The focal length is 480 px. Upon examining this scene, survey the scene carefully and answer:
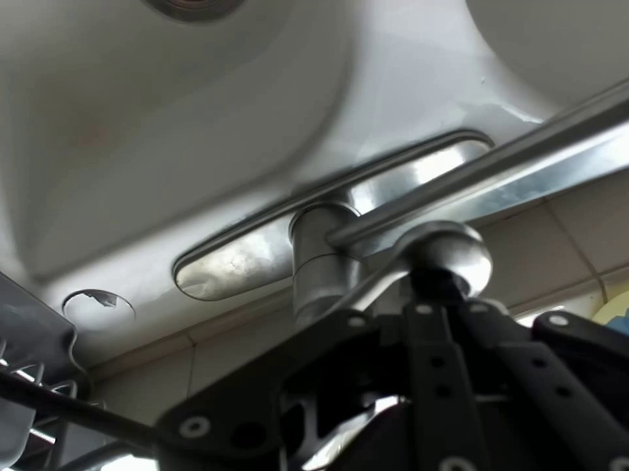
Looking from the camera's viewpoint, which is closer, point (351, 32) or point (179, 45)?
point (351, 32)

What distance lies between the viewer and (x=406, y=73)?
28.6cm

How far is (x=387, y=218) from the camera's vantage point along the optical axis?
236mm

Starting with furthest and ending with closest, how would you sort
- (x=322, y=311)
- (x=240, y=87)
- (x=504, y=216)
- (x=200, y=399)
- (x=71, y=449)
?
(x=240, y=87)
(x=504, y=216)
(x=71, y=449)
(x=322, y=311)
(x=200, y=399)

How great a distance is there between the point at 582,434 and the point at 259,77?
420 millimetres

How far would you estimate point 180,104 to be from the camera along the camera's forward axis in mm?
483

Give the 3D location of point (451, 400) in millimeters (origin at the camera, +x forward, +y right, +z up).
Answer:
(85, 25, -30)

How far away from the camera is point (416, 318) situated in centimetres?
12.2

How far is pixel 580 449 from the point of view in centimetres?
7.1

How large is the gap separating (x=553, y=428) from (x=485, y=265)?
83 millimetres

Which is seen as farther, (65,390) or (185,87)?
(185,87)

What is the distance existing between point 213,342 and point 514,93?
0.990 feet

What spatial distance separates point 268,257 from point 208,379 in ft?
0.384

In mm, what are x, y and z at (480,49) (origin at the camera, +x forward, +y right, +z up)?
(280, 98, 110)

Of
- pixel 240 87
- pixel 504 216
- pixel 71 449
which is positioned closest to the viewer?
pixel 71 449

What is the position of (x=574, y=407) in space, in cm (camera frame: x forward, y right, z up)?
(8.2, 4.5, -3.0)

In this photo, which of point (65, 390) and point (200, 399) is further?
point (65, 390)

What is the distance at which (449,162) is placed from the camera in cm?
31.8

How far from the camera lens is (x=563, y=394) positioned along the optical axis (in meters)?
0.086

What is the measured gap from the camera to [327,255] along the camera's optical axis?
0.288 meters

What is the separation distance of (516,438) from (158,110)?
18.88 inches

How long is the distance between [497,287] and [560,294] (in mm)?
39

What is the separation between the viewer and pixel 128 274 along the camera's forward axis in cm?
37.1
